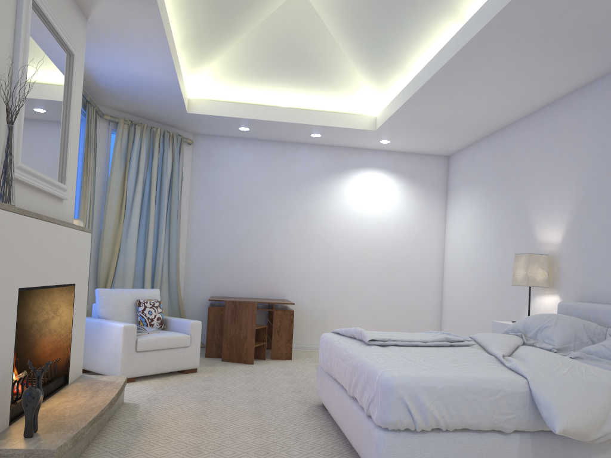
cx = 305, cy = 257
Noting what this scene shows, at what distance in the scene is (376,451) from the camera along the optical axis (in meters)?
2.21

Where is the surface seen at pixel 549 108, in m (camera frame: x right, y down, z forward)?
(2.11, -1.29, 4.57)

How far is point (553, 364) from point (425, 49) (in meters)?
2.85

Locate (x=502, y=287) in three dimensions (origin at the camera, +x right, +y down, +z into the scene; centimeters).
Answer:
(193, 29, 518)

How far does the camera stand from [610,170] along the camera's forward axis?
149 inches

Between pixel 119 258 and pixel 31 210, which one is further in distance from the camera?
pixel 119 258

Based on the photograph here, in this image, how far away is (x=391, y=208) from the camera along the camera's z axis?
6.56m

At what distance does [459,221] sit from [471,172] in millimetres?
607

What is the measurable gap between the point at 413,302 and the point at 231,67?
348 cm

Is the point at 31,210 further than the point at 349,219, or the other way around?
the point at 349,219

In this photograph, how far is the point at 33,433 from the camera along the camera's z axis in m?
2.19

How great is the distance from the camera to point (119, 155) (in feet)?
17.7

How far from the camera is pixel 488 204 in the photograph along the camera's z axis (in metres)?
5.57

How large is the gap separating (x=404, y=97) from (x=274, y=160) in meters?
2.07

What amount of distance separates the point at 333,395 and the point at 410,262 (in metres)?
3.72

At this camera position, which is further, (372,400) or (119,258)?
(119,258)

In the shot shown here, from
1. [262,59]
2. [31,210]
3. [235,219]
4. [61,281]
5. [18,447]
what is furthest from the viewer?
[235,219]

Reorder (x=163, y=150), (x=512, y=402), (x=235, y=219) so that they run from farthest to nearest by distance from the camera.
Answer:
(x=235, y=219) > (x=163, y=150) > (x=512, y=402)

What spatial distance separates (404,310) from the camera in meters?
6.55

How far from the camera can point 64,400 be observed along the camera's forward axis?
281cm

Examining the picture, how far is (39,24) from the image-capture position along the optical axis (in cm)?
265

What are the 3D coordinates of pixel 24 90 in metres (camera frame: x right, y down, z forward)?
(-1.30, -0.77, 2.44)

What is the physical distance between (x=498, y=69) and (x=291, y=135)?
2677 mm
